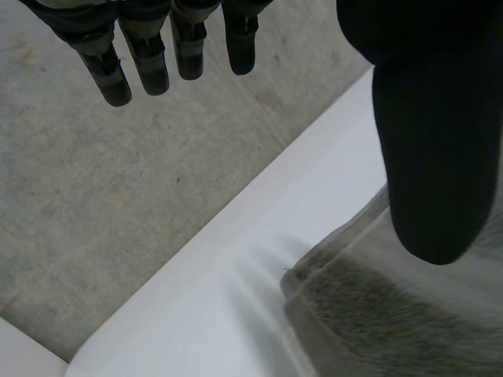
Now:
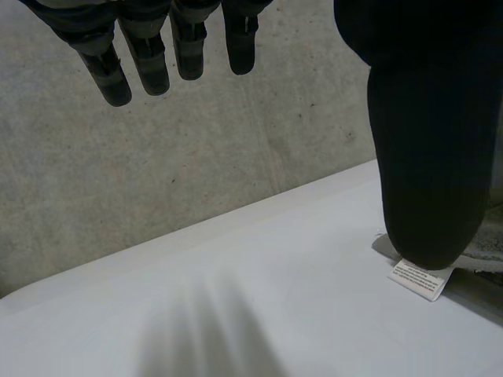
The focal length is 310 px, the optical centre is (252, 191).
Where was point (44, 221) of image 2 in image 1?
[71, 275]
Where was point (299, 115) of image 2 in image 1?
[274, 57]
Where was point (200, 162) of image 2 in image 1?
[196, 149]
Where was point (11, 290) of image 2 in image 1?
[74, 351]
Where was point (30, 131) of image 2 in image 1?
[10, 193]
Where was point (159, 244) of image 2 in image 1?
[194, 248]
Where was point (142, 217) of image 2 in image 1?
[165, 229]
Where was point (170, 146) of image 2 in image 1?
[159, 146]
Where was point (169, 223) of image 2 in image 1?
[193, 223]
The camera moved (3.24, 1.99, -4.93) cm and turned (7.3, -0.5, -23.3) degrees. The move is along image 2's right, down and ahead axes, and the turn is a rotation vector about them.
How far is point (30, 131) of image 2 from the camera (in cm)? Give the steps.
Same point in image 1: (10, 193)
Lens distortion: small
Corrected for the turn = (10, 193) rotated by (-7.3, 0.5, 23.3) degrees = (28, 137)
Disparity in y = 137 - 131 = 6 px, too small to triangulate
Depth by eye ≈ 55.0 cm
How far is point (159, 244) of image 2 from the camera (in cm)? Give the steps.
Same point in image 1: (194, 248)
Lens distortion: small
Corrected for the turn = (194, 248) rotated by (-7.3, 0.5, 23.3) degrees = (169, 261)
Disparity in y = 261 - 244 = 17 px
Pixels from centre = 261 - 191 = 70 px
Depth = (focal length · move down - pixels from centre · move ahead) / disparity = (310 · 1.99 - 70 · (-4.93)) / 17 = (616.9 - (-345.1)) / 17 = 962 / 17 = 56.6 cm
